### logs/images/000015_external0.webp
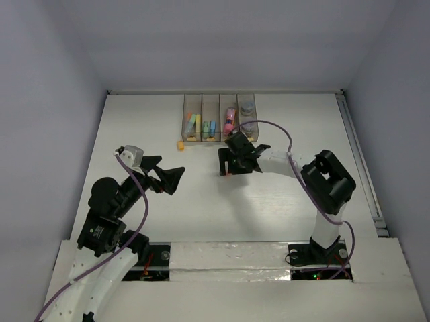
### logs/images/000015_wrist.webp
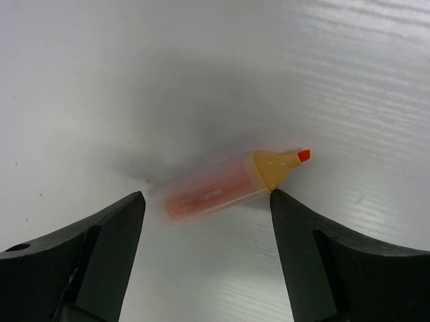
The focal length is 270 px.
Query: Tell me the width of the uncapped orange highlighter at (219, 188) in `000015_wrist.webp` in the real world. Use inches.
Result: 0.9
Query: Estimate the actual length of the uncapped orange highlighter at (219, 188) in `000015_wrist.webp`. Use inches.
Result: 3.7
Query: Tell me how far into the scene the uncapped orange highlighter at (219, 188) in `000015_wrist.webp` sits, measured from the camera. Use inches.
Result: 6.0
